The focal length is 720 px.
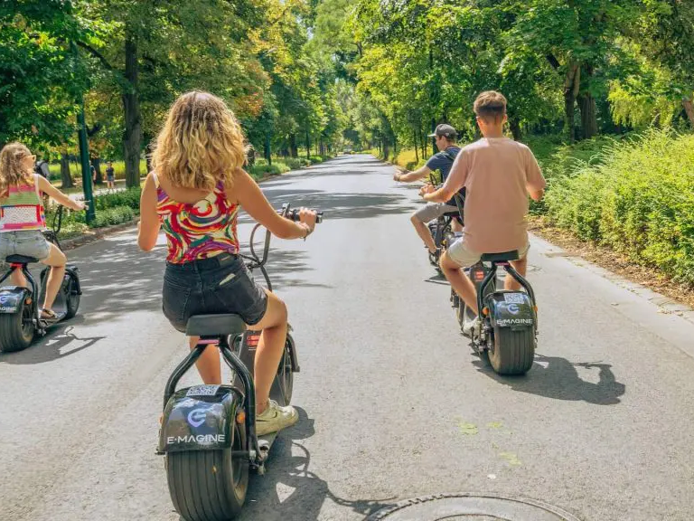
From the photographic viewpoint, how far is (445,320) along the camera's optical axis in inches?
276

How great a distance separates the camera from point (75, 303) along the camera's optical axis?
7727 millimetres

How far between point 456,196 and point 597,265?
4.12 metres

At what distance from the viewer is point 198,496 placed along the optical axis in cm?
297

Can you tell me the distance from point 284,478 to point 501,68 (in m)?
16.3

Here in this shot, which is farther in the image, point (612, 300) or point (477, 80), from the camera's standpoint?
point (477, 80)

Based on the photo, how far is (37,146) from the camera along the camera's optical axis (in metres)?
14.7

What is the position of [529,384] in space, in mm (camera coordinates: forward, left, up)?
(4952, -1259, -854)

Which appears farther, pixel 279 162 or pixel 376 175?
pixel 279 162

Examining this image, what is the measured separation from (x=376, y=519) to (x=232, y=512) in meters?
0.62

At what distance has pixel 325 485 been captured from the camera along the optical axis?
350cm

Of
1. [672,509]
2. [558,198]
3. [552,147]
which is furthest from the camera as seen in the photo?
[552,147]

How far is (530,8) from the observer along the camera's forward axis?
17057 millimetres

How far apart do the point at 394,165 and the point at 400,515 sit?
57558 mm

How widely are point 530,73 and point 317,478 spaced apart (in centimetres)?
1705

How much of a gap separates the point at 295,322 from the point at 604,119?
44.0 meters

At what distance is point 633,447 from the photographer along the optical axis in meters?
3.83

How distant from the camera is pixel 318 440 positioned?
4.06 meters

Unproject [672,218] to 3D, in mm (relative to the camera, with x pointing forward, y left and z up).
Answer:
(7978, -3627, 468)

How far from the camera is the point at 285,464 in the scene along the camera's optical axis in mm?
3763

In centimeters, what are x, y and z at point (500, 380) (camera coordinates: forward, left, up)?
(507, -108, -84)

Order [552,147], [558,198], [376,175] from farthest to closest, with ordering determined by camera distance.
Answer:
[376,175] > [552,147] > [558,198]

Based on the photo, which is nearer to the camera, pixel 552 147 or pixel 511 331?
pixel 511 331
